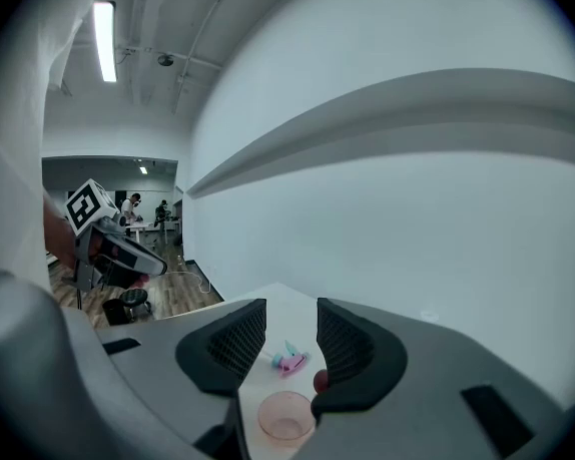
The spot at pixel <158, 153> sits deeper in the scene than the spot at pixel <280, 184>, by 150cm.
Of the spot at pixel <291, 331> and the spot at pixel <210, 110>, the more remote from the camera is the spot at pixel <210, 110>.
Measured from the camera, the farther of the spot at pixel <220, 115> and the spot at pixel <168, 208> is the spot at pixel <168, 208>.
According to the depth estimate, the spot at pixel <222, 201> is 150cm from the camera.
